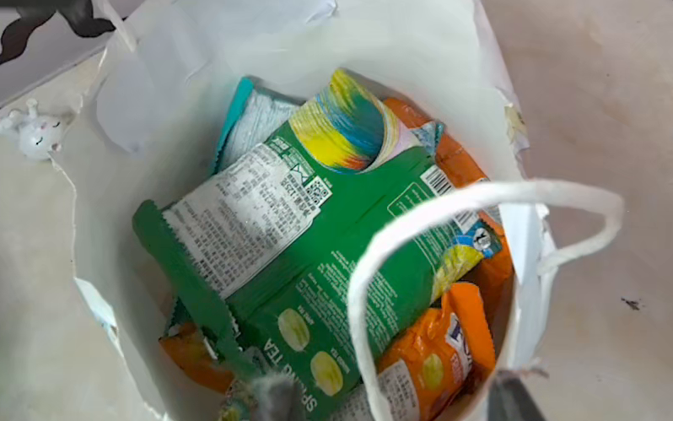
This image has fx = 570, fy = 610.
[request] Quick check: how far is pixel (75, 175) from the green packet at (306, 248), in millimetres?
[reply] roughly 109 mm
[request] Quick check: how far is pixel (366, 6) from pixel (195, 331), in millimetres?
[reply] roughly 173 mm
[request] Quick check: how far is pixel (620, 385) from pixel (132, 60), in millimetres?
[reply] roughly 370 mm
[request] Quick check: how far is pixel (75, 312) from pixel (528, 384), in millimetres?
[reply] roughly 353 mm
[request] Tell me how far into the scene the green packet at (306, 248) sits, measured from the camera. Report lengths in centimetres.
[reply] roughly 29.6 cm
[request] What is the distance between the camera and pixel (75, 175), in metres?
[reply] roughly 0.258 m
